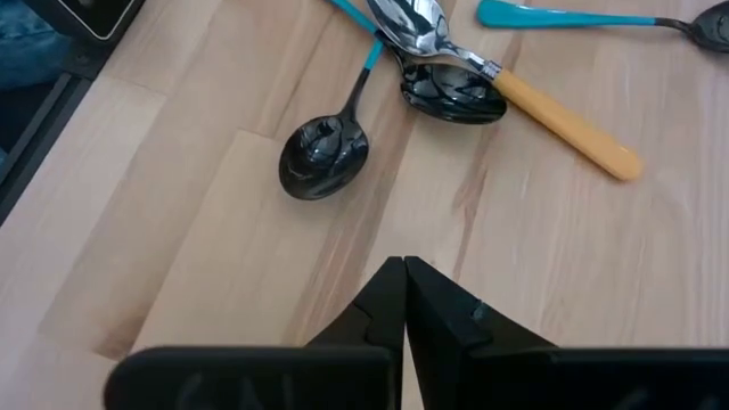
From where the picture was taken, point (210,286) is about 7.3 inches away.
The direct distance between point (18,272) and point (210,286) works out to 3.8 inches.
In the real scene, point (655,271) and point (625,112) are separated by 3.7 inches, point to point.
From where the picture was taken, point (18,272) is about 7.2 inches away.
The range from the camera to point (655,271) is 7.6 inches.
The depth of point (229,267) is 7.4 inches.
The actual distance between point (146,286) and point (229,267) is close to 1.6 inches.
